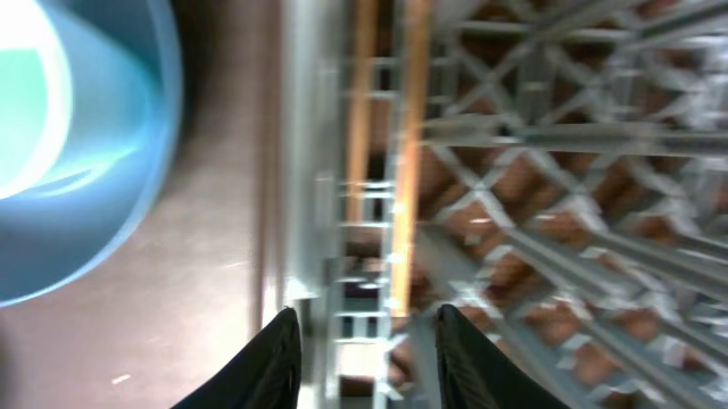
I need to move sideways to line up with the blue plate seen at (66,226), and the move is 6.1 inches left.
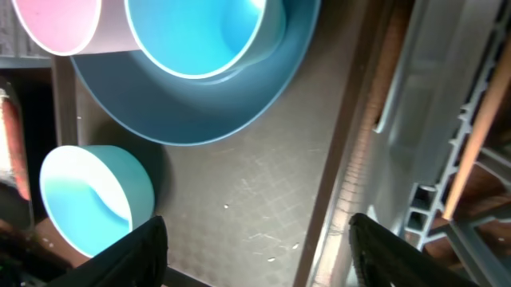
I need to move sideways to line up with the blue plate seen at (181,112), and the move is 2.4 inches left.
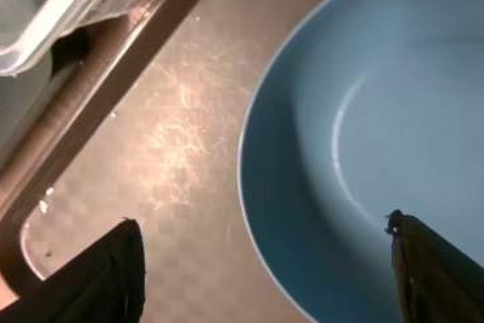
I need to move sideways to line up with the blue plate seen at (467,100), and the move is 4.1 inches right.
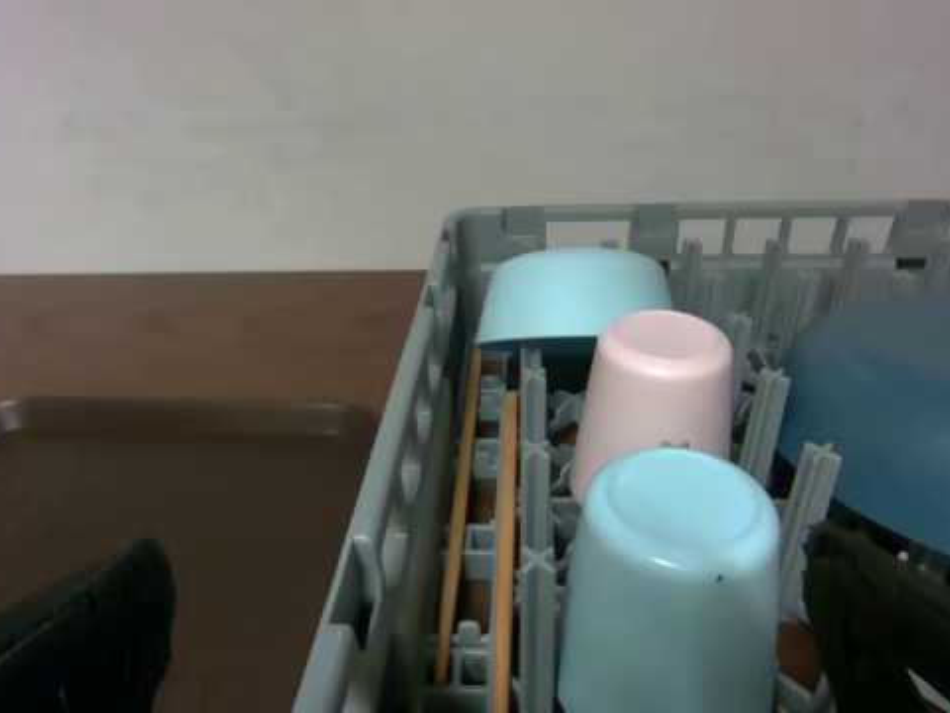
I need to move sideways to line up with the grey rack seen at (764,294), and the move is 7.8 inches right.
